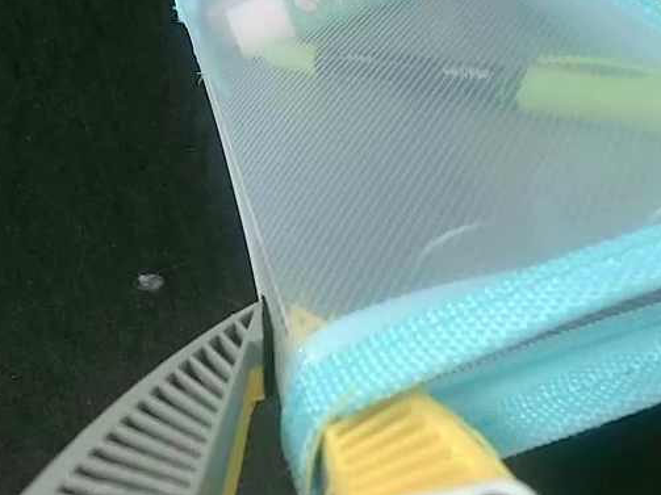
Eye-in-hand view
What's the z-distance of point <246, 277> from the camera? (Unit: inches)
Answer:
Roughly 11.6 inches.
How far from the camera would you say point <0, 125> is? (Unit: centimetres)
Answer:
Roughly 32.2 centimetres.
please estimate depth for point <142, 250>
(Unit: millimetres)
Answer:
Roughly 305 millimetres.
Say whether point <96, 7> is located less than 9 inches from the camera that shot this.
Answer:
No.
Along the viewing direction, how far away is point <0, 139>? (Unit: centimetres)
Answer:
Roughly 32.2 centimetres.
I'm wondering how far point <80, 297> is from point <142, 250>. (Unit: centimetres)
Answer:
Roughly 4.2 centimetres.
